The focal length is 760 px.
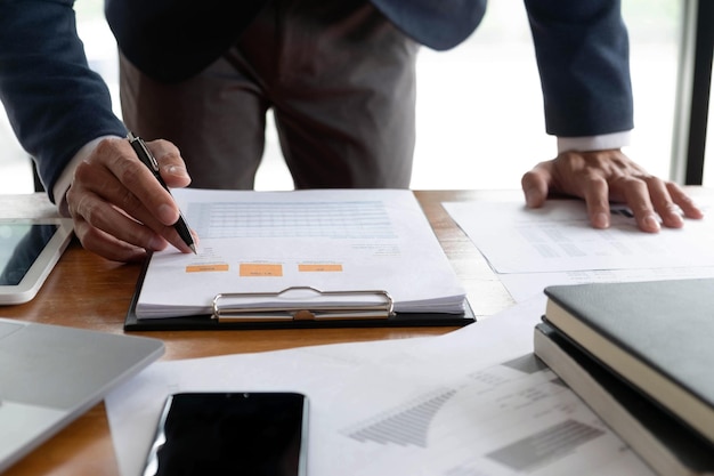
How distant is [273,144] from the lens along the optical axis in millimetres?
2906

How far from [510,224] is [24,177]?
2235 millimetres

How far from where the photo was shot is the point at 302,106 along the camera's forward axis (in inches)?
53.4

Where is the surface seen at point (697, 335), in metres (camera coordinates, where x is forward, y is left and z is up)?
(0.49, -0.22, -0.06)

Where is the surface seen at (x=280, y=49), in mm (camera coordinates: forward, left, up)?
(1285, 130, 319)

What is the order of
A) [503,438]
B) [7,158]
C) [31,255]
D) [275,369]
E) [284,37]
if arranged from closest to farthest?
[503,438] → [275,369] → [31,255] → [284,37] → [7,158]

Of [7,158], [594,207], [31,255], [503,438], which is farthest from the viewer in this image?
[7,158]

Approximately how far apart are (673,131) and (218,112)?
1826 millimetres

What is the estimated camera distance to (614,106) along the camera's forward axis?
3.76ft

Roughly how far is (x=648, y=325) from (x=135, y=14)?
0.99 metres

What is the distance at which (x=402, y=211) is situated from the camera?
0.93m

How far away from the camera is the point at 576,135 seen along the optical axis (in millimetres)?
1144

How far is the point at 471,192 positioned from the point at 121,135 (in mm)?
502

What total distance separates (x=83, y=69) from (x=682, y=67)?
83.7 inches

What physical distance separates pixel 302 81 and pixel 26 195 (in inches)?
19.4

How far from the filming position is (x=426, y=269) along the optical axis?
29.4 inches

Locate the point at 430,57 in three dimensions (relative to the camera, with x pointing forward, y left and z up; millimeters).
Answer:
(2785, -270, 662)

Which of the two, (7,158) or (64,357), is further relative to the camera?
(7,158)

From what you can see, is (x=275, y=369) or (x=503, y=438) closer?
(x=503, y=438)

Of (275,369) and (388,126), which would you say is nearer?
(275,369)

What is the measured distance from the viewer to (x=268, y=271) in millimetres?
733

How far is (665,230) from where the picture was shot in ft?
3.07

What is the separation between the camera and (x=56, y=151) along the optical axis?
960 mm
